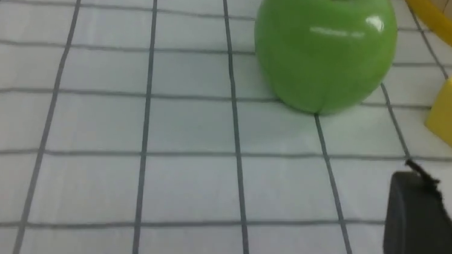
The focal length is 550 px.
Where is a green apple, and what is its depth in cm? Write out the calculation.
Position in the image: (326, 28)
Edge pixels: (256, 22), (392, 59)
Apparent size = √((392 - 256)² + (59 - 22)²) = 141 px
True size ≈ 7.7 cm
Depth = focal length · true size / apparent size = 550 · 7.7 / 141 = 30.0 cm
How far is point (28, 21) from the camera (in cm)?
33.5
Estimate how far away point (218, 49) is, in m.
0.34
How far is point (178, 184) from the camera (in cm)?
26.5
